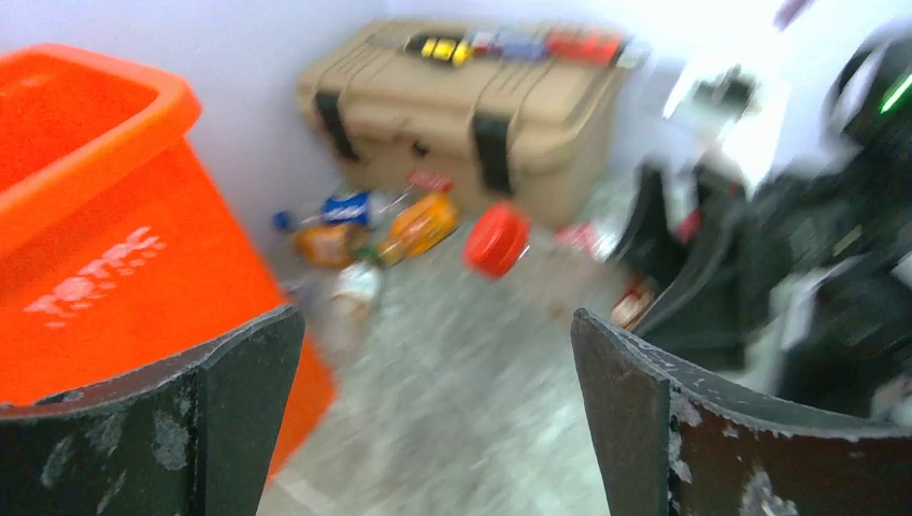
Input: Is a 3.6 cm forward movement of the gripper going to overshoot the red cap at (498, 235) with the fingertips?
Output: No
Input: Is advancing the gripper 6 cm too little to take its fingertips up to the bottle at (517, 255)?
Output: Yes
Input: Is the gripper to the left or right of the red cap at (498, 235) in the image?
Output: Left
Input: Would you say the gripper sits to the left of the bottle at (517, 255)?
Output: Yes
